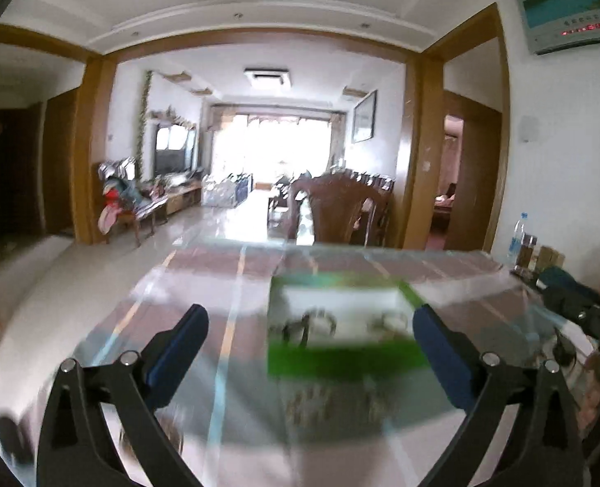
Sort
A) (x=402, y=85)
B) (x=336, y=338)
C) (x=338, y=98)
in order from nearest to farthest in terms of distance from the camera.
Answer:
(x=336, y=338)
(x=402, y=85)
(x=338, y=98)

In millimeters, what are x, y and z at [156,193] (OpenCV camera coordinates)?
(-2049, -682, 3126)

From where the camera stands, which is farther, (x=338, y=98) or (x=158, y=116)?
(x=338, y=98)

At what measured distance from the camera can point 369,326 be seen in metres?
0.45

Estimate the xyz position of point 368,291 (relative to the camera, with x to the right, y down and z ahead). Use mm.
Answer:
(142, 99, 503)

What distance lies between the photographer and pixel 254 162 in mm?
5548

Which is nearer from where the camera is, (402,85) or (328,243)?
(328,243)

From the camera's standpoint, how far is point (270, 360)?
0.972 feet

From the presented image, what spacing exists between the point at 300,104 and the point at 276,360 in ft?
19.09

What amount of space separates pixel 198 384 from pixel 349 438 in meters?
0.21

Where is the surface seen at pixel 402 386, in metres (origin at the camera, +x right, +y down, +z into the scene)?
(0.147, 0.212, 0.306)

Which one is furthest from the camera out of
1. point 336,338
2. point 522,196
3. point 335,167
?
point 335,167

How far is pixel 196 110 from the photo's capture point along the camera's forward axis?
466.6cm

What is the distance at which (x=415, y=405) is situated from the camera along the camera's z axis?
0.27 metres

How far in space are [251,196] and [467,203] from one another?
14.509ft

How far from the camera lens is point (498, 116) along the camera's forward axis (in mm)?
2065

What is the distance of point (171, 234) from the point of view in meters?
3.02

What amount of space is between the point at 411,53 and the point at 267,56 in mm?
2043

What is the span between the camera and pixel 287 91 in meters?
4.53

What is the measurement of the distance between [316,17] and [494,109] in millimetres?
2198

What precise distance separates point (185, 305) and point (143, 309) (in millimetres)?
89

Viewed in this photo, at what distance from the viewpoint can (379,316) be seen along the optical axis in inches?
18.96

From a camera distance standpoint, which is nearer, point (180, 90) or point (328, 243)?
point (328, 243)
